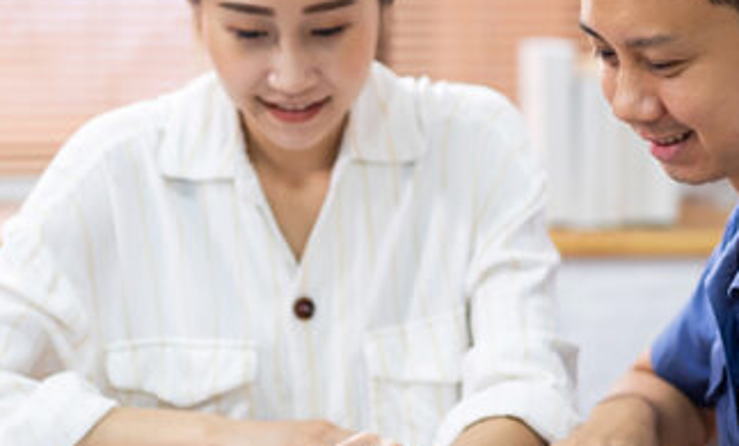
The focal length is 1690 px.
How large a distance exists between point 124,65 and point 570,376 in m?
1.45

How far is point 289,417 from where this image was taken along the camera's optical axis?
6.06 feet

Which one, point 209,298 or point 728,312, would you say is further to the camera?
point 209,298

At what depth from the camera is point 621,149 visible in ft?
9.18

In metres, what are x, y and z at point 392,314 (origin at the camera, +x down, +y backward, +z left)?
(0.10, -1.85, -0.02)

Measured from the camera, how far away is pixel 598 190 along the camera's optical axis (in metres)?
2.82

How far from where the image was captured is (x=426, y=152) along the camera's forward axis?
1.89m

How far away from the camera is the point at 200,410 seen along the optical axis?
1800mm

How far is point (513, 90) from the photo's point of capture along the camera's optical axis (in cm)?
310

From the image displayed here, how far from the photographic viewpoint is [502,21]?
3098mm

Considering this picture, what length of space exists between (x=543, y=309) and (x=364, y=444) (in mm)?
450

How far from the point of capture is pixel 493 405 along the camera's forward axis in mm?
1611

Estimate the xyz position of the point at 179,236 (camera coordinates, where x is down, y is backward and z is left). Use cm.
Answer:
(2, -184, 21)

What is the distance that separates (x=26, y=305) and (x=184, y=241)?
0.20m

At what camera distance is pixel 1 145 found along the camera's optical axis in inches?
118

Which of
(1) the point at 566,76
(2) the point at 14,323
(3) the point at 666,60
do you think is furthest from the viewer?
(1) the point at 566,76

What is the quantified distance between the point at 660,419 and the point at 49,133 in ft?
5.54

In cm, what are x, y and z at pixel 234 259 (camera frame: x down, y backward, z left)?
(4, -184, 15)

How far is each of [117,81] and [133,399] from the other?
1.31 meters

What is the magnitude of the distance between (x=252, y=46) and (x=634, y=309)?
120 cm

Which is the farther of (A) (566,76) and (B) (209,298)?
(A) (566,76)

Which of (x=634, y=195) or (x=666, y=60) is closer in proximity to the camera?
(x=666, y=60)

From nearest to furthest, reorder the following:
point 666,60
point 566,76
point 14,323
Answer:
point 666,60 < point 14,323 < point 566,76
